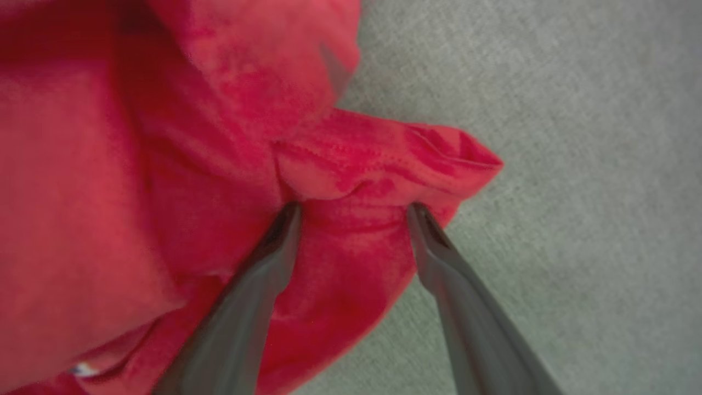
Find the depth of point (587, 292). 0.108 meters
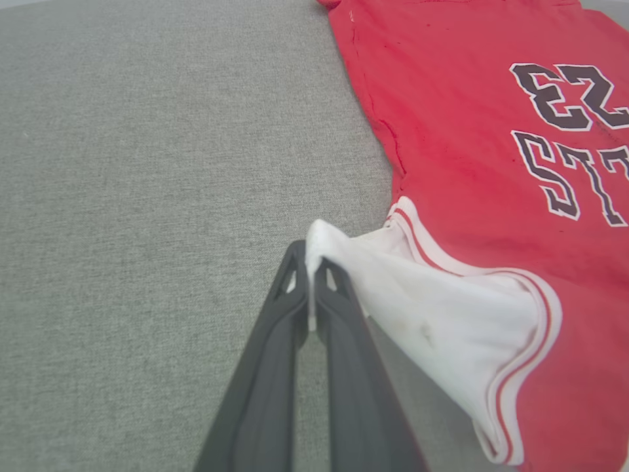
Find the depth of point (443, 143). 0.211 meters
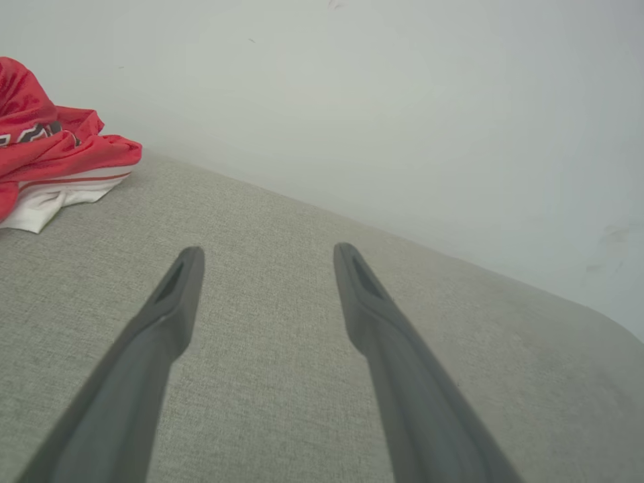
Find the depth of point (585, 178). 0.680 meters
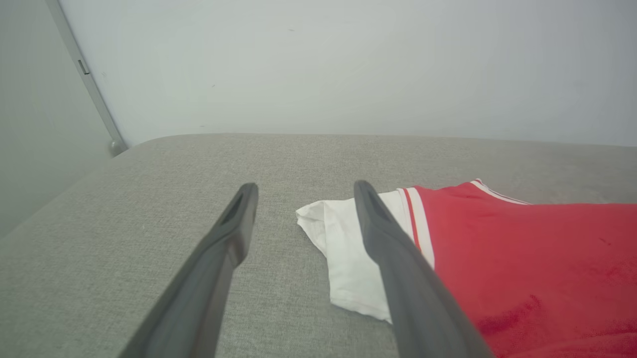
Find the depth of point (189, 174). 0.333 meters
